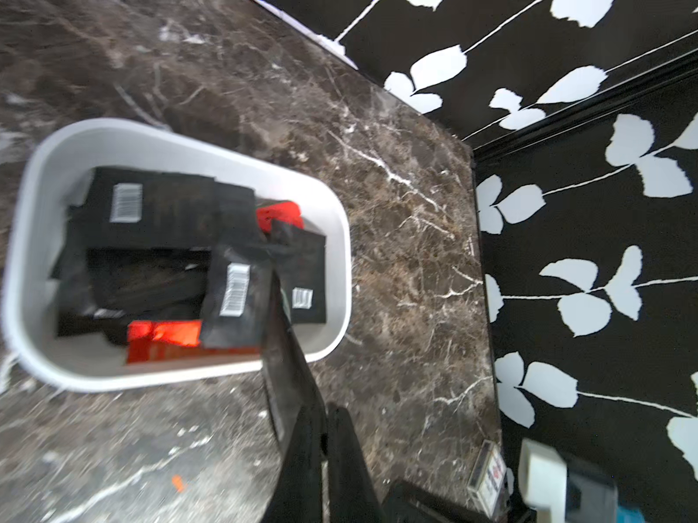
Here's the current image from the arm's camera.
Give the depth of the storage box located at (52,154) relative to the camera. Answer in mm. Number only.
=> 165
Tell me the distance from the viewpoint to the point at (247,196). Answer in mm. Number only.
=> 263
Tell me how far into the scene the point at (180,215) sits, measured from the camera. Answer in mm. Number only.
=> 216
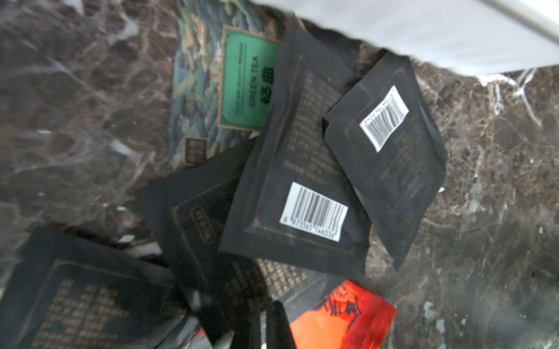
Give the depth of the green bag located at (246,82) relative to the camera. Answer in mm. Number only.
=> 96
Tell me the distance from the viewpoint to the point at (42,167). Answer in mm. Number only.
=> 78
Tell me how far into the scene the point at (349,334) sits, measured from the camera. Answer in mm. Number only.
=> 122
